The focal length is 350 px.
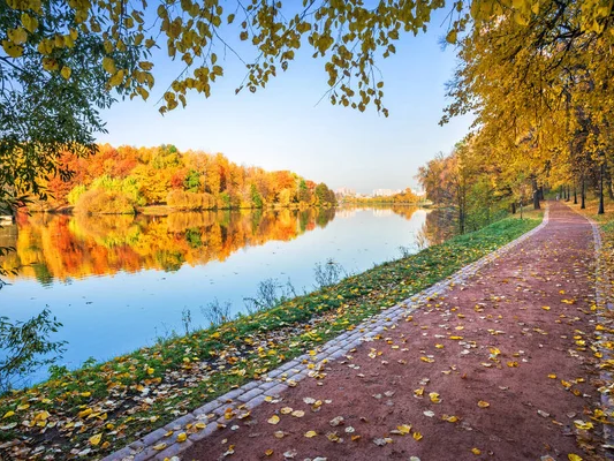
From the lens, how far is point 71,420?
12.3 ft

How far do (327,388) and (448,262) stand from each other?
878 cm

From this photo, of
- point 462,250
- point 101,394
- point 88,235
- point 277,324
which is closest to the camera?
point 101,394

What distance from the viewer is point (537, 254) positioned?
11.4 meters

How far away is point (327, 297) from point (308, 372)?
396 centimetres

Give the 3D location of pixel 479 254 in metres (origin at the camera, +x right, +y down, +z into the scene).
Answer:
(6.20, 0.85, 12.28)

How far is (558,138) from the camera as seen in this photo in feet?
22.9

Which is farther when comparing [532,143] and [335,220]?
[335,220]

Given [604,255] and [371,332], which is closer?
[371,332]

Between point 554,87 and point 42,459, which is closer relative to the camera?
point 42,459

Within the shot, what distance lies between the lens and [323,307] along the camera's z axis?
7685mm

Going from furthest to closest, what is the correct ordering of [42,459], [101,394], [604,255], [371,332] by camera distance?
1. [604,255]
2. [371,332]
3. [101,394]
4. [42,459]

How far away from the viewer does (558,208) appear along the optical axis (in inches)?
1313

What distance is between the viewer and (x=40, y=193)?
5368mm

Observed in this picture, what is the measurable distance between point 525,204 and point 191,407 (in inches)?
1712

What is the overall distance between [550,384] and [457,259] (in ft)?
27.0

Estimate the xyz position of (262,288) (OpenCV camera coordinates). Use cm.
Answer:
(-160, 208, 1241)

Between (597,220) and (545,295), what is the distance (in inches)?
695

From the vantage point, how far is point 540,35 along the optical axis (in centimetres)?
540

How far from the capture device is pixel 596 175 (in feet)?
72.4

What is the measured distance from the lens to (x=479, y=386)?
12.7 feet

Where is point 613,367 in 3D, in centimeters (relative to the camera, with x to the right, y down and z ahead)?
(368, 164, 408)

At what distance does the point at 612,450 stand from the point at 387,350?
2.53m
